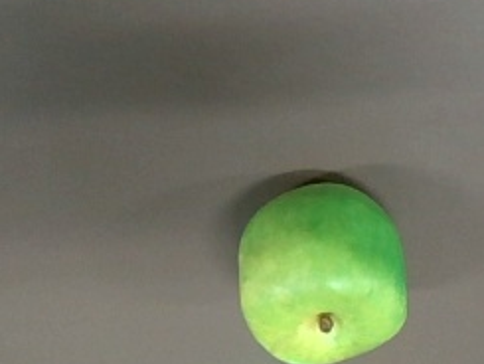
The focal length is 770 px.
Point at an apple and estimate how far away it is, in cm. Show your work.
Position in the image: (322, 252)
Endpoints: (240, 273), (403, 273)
Apparent size = 403 - 240 = 163 px
Actual size: about 7.3 cm
Depth = focal length * actual size / apparent size = 770 * 7.3 / 163 = 34.5 cm
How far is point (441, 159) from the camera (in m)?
0.364
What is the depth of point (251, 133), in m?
0.360
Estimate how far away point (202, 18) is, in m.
0.327
